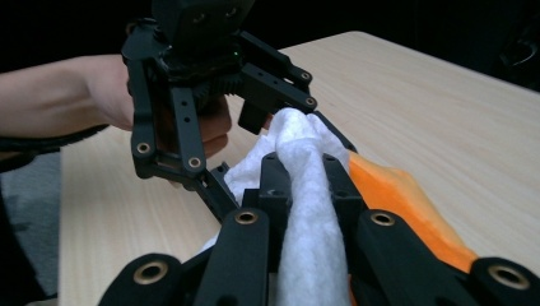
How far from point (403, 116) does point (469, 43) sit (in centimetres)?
139.7

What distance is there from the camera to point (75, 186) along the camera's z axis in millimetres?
296

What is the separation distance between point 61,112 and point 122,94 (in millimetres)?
88

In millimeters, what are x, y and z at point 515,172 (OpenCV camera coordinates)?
(251, 20, 280)

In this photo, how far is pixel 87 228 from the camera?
254 millimetres

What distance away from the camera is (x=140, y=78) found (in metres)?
0.140

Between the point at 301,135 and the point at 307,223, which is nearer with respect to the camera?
the point at 307,223

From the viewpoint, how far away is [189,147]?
0.426 feet

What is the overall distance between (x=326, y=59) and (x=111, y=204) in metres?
0.425

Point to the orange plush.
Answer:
(394,191)

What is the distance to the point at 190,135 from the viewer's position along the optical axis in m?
0.133

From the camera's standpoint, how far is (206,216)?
0.258 meters

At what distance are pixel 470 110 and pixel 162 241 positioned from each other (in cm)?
40.9

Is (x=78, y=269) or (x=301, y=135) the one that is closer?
(x=301, y=135)

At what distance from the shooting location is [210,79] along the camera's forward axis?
163 millimetres

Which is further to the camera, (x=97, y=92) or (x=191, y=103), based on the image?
(x=97, y=92)

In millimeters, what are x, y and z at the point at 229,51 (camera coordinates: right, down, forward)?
(-24, -62, 169)

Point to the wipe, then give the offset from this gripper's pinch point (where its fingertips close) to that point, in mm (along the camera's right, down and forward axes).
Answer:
(312, 242), offset (1, 14, -48)

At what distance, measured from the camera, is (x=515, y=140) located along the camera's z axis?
31.8cm
